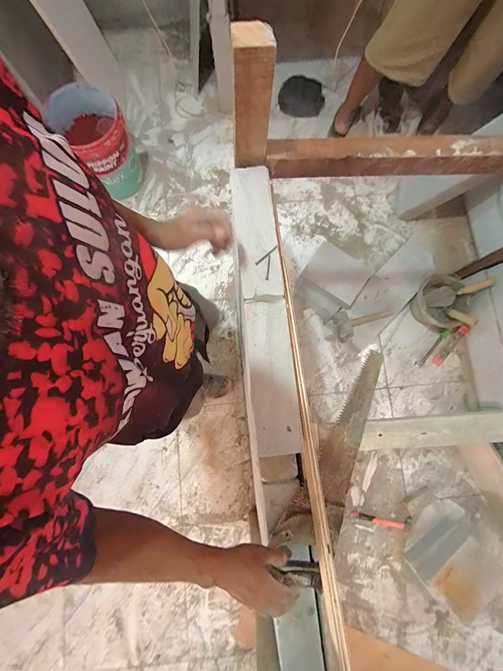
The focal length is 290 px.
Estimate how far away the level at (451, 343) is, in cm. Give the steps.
Edges: (466, 325), (433, 364)
Physical span across the line of sight ≈ 24.1 cm
Span in pixels = √((466 - 433)² + (364 - 325)²) = 51 px
Depth = focal length × physical span / span in pixels = 290 × 24.1 / 51 = 137.0 cm
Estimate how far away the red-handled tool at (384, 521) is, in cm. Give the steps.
Edges: (351, 515), (410, 524)
Physical span across the line of sight ≈ 25.2 cm
Span in pixels = √((410 - 351)² + (524 - 515)²) = 60 px
Depth = focal length × physical span / span in pixels = 290 × 25.2 / 60 = 121.8 cm
